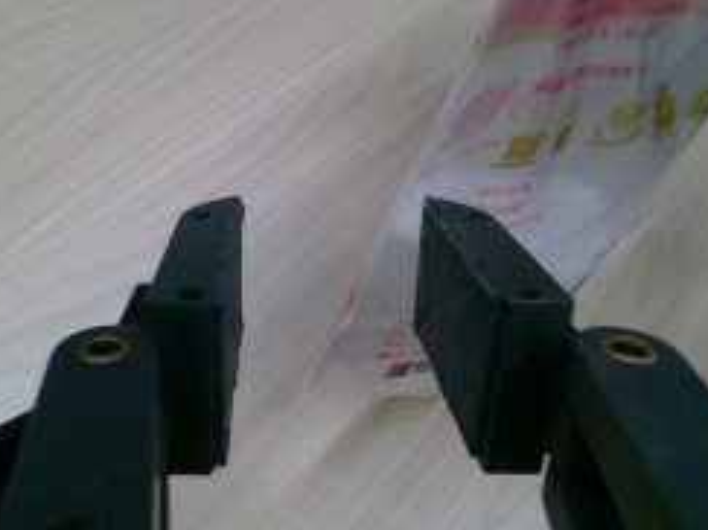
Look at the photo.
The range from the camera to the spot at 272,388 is 10 in.
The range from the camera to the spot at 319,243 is 12 in.
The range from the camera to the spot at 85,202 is 11 in.
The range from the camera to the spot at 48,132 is 12 in.
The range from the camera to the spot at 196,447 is 3 in.
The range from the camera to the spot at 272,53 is 15 in.
